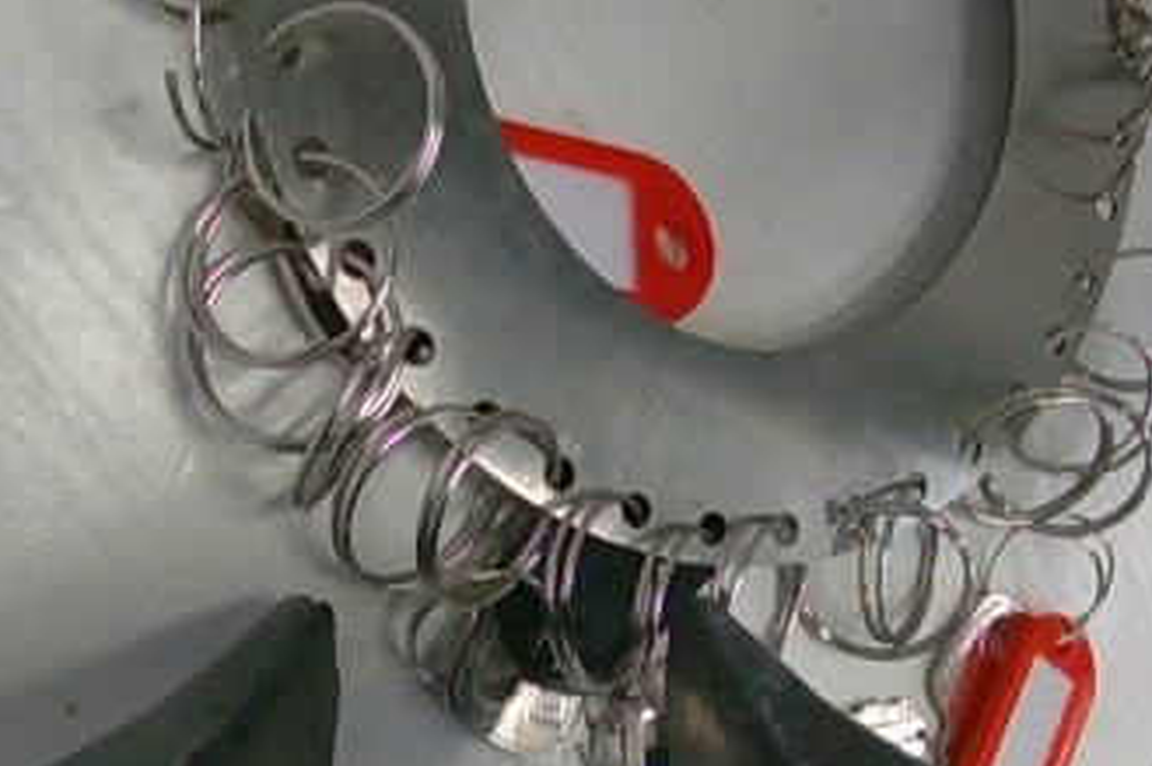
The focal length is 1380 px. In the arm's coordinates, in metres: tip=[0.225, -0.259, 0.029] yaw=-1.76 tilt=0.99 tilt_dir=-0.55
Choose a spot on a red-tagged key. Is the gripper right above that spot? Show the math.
Red-tagged key: at (1027, 690)
Spot straight below the gripper: (459, 615)
Gap right in the picture ≈ 0.092 m
Gap up in the picture ≈ -0.014 m
Picture right, in the arm's axes = (cos(yaw), sin(yaw)) = (cos(-1.76), sin(-1.76)) = (-0.188, -0.982)
Picture up, in the arm's axes = (-sin(yaw), cos(yaw)) = (0.982, -0.188)
Move = gap right × picture right + gap up × picture up = 0.092 × (-0.188, -0.982) + (-0.014) × (0.982, -0.188) = (-0.031, -0.088) m
Target = tip + move = (0.225, -0.259) + (-0.031, -0.088) = (0.194, -0.347) m
Length of the move = √((-0.031)² + (-0.088)²) = 0.093 m
Lined up (within 0.02 m)? 0.093 ≥ 0.02, so no
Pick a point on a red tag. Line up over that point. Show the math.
Red tag: at (677, 250)
Spot straight below the gripper: (459, 615)
Gap right in the picture ≈ 0.029 m
Gap up in the picture ≈ 0.045 m
Picture right, in the arm's axes = (cos(yaw), sin(yaw)) = (cos(-1.76), sin(-1.76)) = (-0.188, -0.982)
Picture up, in the arm's axes = (-sin(yaw), cos(yaw)) = (0.982, -0.188)
Move = gap right × picture right + gap up × picture up = 0.029 × (-0.188, -0.982) + 0.045 × (0.982, -0.188) = (0.039, -0.037) m
Target = tip + move = (0.225, -0.259) + (0.039, -0.037) = (0.264, -0.296) m
Length of the move = √(0.039² + (-0.037)²) = 0.054 m
Lined up already (within 0.02 m)? 0.054 ≥ 0.02, so no
